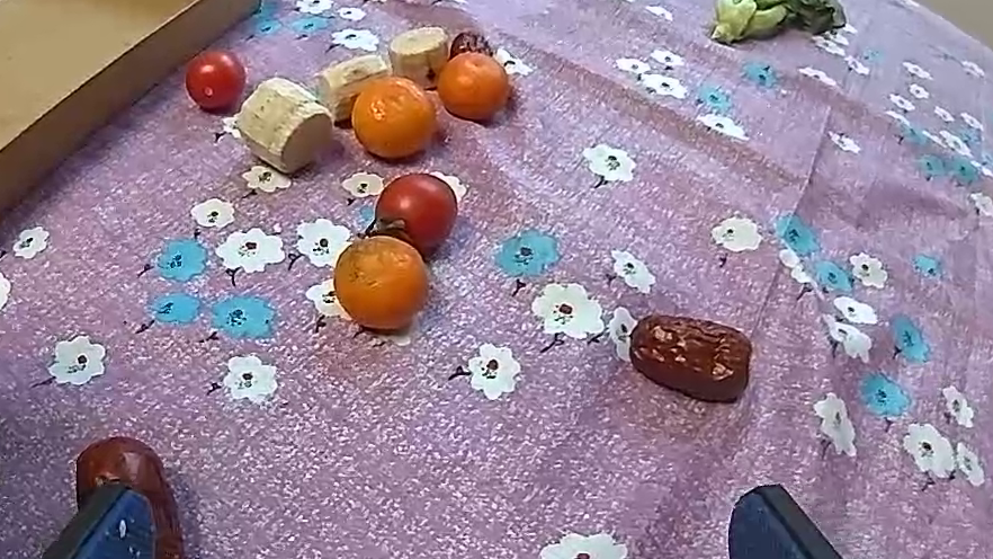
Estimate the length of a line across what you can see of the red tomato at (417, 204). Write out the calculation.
Physical size: about 2.9 cm
Opposite edges: (389, 183), (451, 230)
Apparent size = sqrt((451 - 389)^2 + (230 - 183)^2) = 78 px
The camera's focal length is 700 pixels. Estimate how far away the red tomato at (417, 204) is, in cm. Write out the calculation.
Distance from the camera = focal length * physical size / apparent size = 700 * 2.9 / 78 = 26.0 cm
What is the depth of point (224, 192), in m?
0.28
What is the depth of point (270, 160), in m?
0.29
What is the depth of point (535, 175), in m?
0.30
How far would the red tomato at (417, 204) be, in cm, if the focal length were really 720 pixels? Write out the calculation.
Distance from the camera = focal length * physical size / apparent size = 720 * 2.9 / 78 = 26.8 cm
